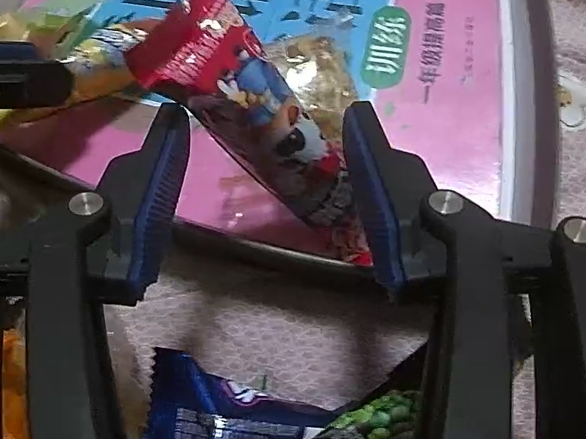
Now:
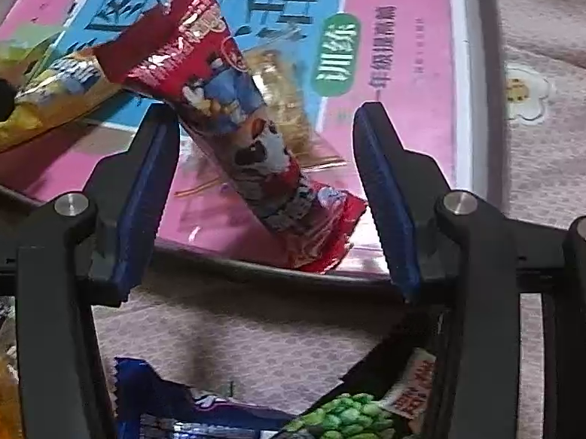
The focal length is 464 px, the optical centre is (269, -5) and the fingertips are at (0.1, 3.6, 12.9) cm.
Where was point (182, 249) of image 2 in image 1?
[220, 238]
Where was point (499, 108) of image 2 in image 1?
[552, 113]
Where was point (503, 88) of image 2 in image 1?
[556, 94]
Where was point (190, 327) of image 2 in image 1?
[225, 318]
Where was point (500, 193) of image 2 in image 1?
[551, 199]
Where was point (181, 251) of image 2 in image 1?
[218, 240]
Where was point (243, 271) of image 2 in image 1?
[284, 262]
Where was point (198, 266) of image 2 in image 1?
[235, 255]
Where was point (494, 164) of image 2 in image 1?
[545, 169]
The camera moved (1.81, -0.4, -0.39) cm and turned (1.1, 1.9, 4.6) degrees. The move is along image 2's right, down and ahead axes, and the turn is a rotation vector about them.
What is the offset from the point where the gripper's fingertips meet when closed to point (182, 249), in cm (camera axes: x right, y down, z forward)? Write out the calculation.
In image 1: (220, 238)
Lens distortion: too large to triangulate
Estimated depth ≈ 13.1 cm
Right of the camera ≈ -2.8 cm
Down from the camera ≈ 8.2 cm
From the fingertips = (right, down, depth) - fingertips = (-2.8, 8.2, 13.1) - (0.1, 3.6, 12.9) = (-2.9, 4.6, 0.2) cm
Between the fingers? no
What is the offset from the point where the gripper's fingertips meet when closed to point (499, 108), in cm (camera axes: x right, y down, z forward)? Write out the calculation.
In image 1: (552, 113)
Lens distortion: too large to triangulate
Estimated depth ≈ 15.1 cm
Right of the camera ≈ 8.4 cm
Down from the camera ≈ 4.1 cm
From the fingertips = (right, down, depth) - fingertips = (8.4, 4.1, 15.1) - (0.1, 3.6, 12.9) = (8.3, 0.5, 2.2) cm
Between the fingers? no
